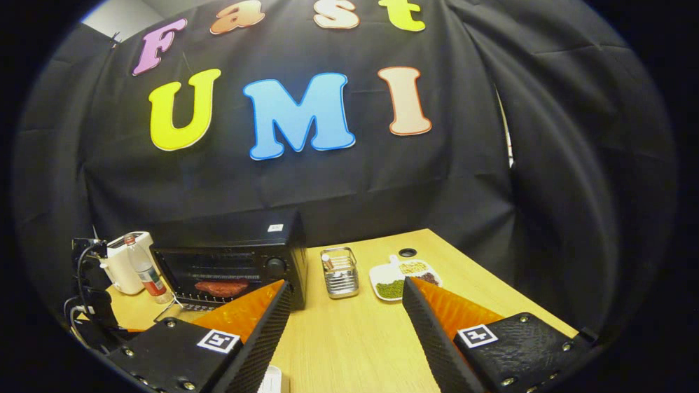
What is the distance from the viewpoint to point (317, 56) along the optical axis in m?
0.62

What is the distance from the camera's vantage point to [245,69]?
0.59 metres

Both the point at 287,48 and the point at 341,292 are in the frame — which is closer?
the point at 341,292

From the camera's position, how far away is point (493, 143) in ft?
2.34

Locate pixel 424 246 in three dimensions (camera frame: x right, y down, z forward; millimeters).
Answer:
(223, 170, 625)

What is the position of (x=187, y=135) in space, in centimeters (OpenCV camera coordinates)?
(-55.1, -23.2, 59.2)

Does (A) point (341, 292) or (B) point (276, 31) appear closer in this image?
(A) point (341, 292)

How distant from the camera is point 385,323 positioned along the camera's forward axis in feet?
1.15

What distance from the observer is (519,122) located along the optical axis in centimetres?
60.5

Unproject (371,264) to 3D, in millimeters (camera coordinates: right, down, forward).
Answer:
(60, 206, 574)

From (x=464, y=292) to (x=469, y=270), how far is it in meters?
0.09

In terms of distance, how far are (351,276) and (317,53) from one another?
0.78 m

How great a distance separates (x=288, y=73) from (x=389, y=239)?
2.318 feet

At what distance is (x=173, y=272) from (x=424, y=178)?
2.615ft

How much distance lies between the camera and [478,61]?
0.67 metres

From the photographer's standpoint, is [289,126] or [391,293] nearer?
[391,293]

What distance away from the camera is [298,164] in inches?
26.73

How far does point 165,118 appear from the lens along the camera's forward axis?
1.844 ft

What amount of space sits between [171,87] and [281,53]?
1.472 ft

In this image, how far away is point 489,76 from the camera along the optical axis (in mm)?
670

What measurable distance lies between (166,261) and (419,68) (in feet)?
3.36
